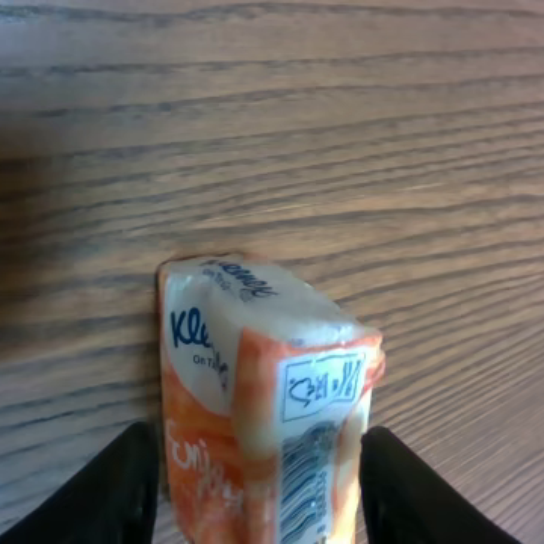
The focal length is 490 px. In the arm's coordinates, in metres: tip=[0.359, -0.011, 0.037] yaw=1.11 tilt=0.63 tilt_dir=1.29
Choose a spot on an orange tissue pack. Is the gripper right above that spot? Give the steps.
Orange tissue pack: at (265, 380)
Going straight down, the gripper lands at: (262, 449)
Offset right in the image ≈ -0.005 m
Offset up in the image ≈ 0.021 m
Image right, in the arm's axes = (cos(yaw), sin(yaw)) = (cos(1.11), sin(1.11)) = (0.445, 0.896)
Image up, in the arm's axes = (-sin(yaw), cos(yaw)) = (-0.896, 0.445)
Move = offset right · image right + offset up · image up = -0.005 · (0.445, 0.896) + 0.021 · (-0.896, 0.445) = (-0.021, 0.005) m
New position = tip + move = (0.359, -0.011) + (-0.021, 0.005) = (0.338, -0.006) m
Distance to move = √((-0.021)² + 0.005²) = 0.022 m
Lined up (within 0.02 m)? 0.022 ≥ 0.02, so no
